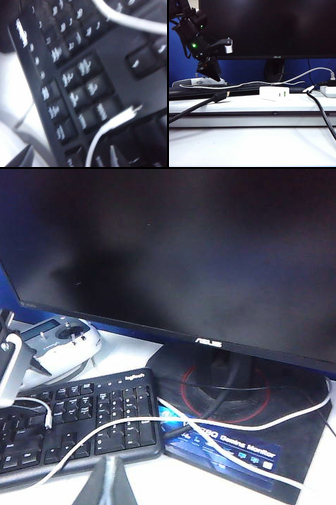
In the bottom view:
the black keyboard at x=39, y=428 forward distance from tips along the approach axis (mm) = 238
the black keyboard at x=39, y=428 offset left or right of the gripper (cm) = 13.3 left
